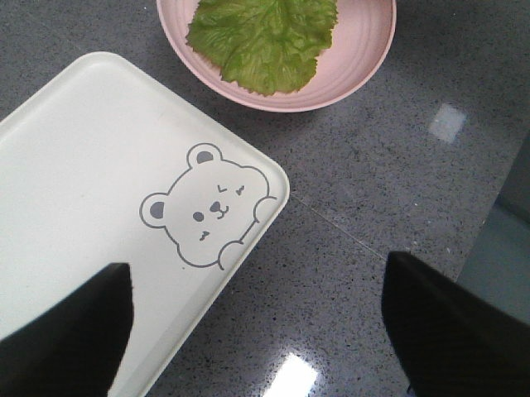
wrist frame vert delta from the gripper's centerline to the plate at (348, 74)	Up 0.8 inches
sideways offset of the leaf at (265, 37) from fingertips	Right 0.6 inches
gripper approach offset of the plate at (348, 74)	12.8 inches
